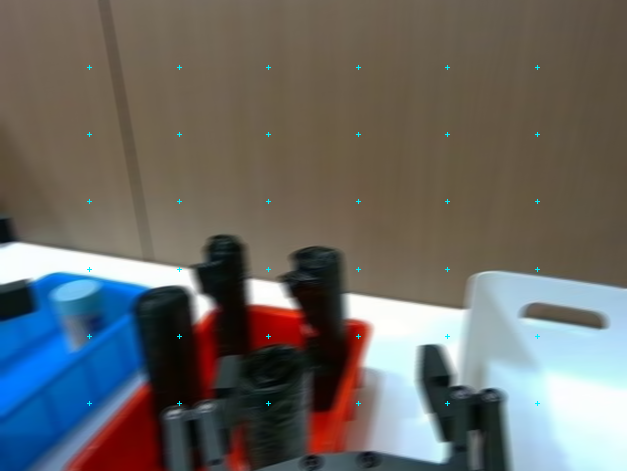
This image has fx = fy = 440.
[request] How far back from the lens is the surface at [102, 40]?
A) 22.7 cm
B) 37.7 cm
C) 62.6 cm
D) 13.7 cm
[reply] C) 62.6 cm
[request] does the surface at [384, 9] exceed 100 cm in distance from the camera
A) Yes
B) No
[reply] B) No
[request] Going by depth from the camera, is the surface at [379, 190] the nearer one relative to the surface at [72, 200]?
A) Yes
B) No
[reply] A) Yes
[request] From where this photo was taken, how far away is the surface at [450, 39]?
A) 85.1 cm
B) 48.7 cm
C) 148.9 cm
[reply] B) 48.7 cm
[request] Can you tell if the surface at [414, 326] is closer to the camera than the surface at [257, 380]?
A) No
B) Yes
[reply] A) No
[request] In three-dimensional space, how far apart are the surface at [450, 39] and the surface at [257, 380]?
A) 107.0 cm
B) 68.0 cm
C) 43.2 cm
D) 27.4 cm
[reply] C) 43.2 cm
